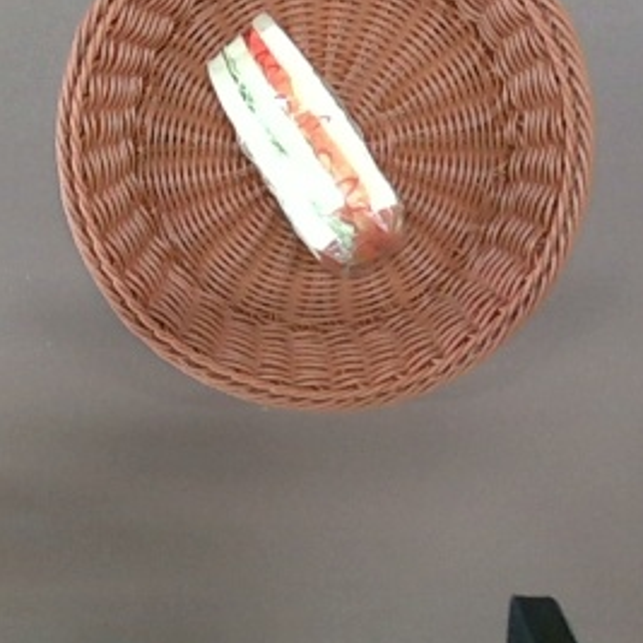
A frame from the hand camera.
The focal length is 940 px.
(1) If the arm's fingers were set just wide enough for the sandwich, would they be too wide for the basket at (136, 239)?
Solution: No
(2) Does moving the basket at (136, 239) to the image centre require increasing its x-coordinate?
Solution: Yes
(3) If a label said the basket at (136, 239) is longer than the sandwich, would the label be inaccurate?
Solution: No
